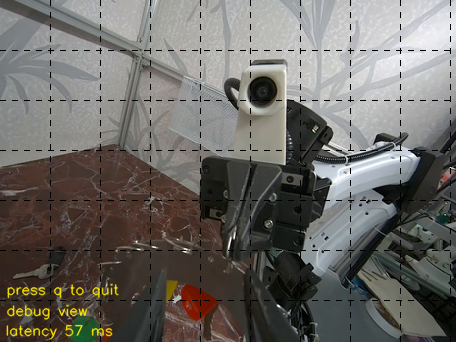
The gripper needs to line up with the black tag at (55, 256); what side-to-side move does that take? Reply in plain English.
About 28.7cm left, I think.
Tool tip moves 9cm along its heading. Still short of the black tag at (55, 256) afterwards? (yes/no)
Yes
